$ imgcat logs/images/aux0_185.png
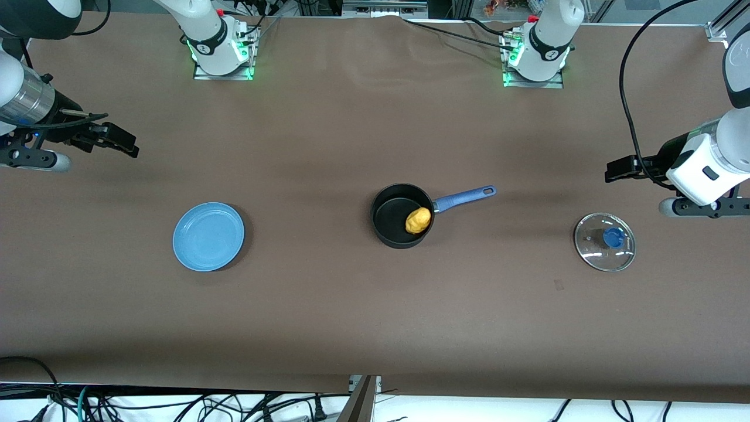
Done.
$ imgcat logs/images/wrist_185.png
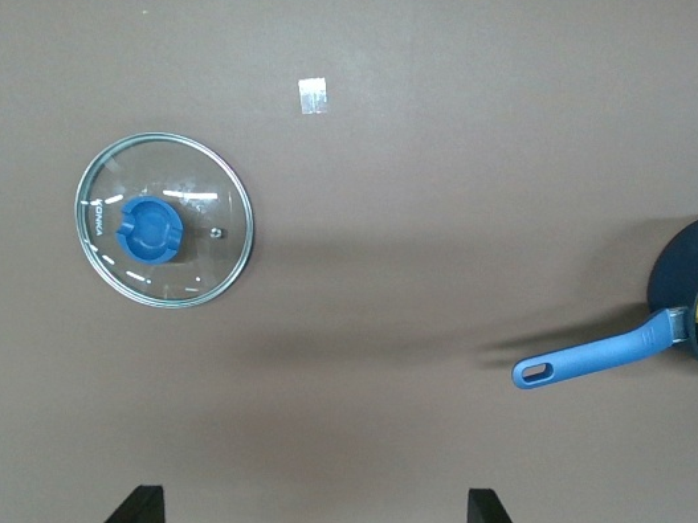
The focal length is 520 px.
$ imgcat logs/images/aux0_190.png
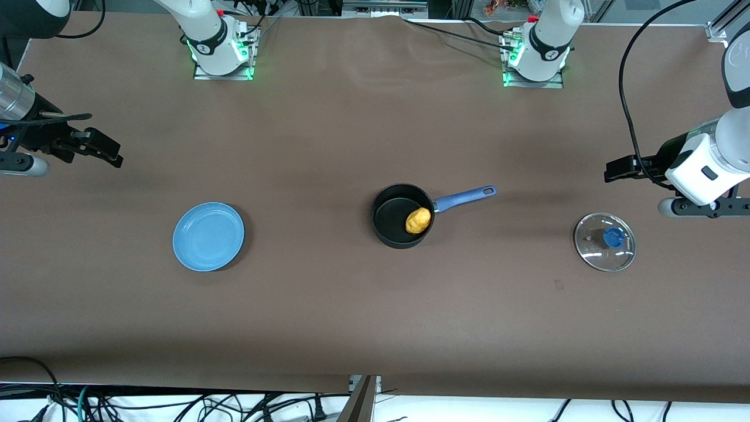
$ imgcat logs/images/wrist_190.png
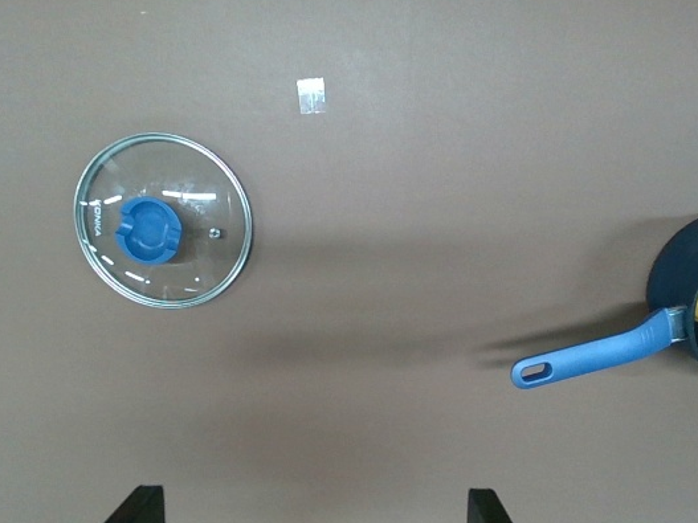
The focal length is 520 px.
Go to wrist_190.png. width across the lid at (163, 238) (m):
0.171
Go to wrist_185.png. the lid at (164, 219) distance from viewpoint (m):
0.451
